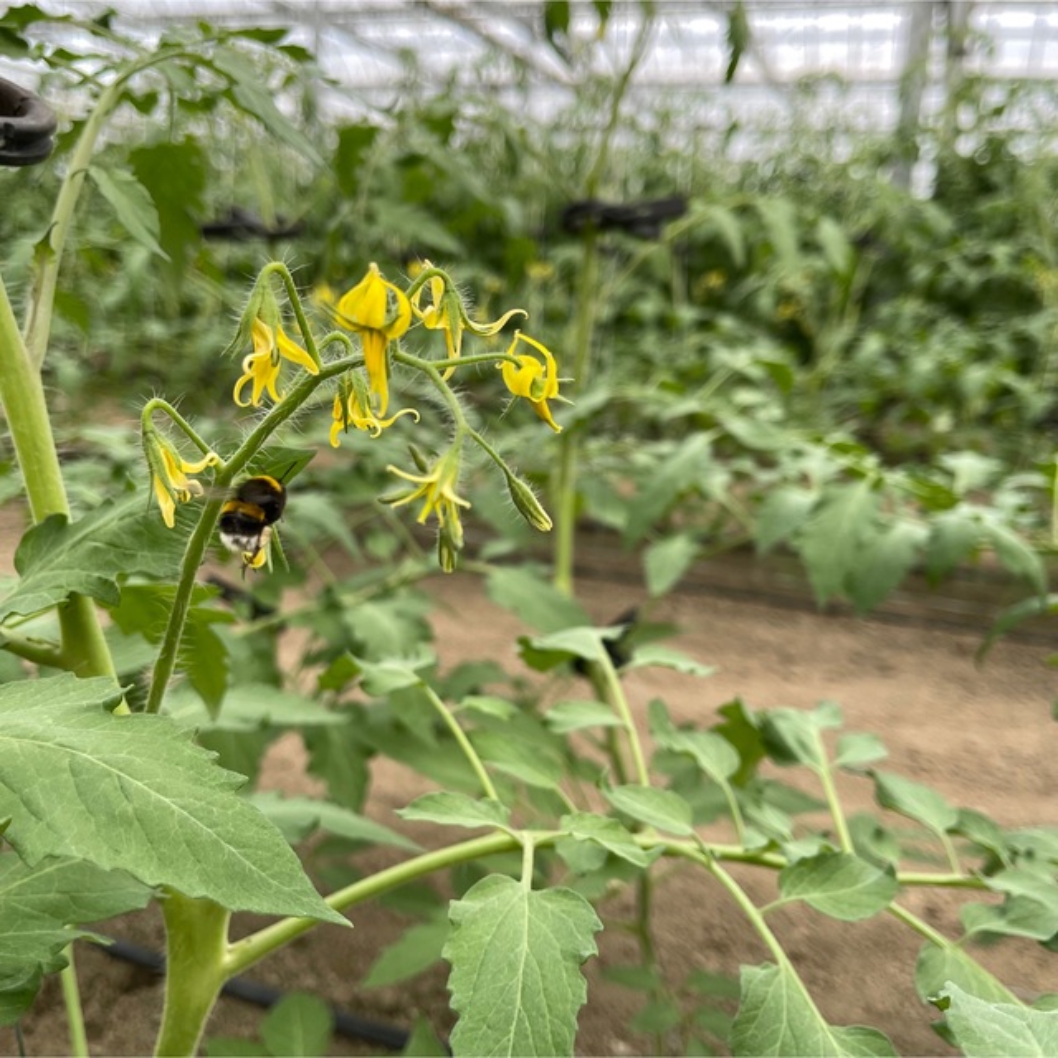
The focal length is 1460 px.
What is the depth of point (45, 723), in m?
0.456
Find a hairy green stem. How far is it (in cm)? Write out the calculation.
Position in the image: (508, 843)
Edge pixels: (230, 949), (977, 883)
Size in pixels = √((977 − 230)² + (949 − 883)²) = 750 px
Physical size ≈ 28.6 cm
Depth = focal length × physical size / size in pixels = 1460 × 28.6 / 750 = 55.7 cm
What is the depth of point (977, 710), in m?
1.256
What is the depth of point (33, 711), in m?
0.461
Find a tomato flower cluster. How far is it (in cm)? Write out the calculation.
Position in the image: (369, 384)
Edge pixels: (151, 404), (557, 387)
Size in pixels = √((557 − 151)² + (404 − 387)²) = 406 px
Physical size ≈ 13.2 cm
Depth = focal length × physical size / size in pixels = 1460 × 13.2 / 406 = 47.5 cm
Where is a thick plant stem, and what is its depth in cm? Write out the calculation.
Position in the image: (587, 329)
Edge pixels: (557, 587), (647, 12)
Size in pixels = √((647 − 557)² + (587 − 12)²) = 582 px
Physical size ≈ 40.0 cm
Depth = focal length × physical size / size in pixels = 1460 × 40.0 / 582 = 100.3 cm
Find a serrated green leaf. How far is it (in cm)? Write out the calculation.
Position in the image: (258, 710)
Edge pixels: (172, 710), (344, 718)
Size in pixels = √((344 − 172)² + (718 − 710)²) = 172 px
Physical size ≈ 8.1 cm
Depth = focal length × physical size / size in pixels = 1460 × 8.1 / 172 = 68.8 cm
